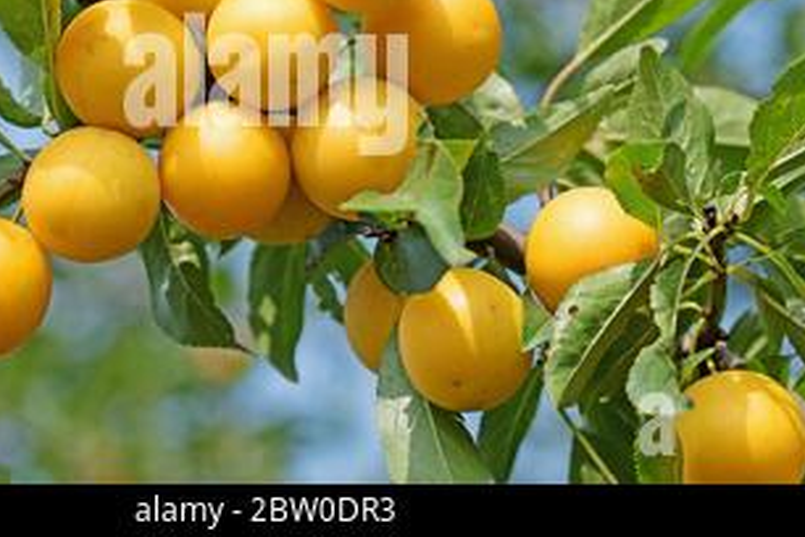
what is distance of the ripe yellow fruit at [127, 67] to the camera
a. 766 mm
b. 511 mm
b. 511 mm
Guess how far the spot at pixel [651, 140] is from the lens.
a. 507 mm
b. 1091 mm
a. 507 mm
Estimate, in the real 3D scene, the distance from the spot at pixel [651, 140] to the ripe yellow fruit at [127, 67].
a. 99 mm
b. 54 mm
a. 99 mm
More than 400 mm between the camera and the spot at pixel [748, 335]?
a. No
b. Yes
b. Yes
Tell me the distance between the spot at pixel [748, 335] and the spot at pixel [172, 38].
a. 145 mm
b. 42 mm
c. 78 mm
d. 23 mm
a. 145 mm
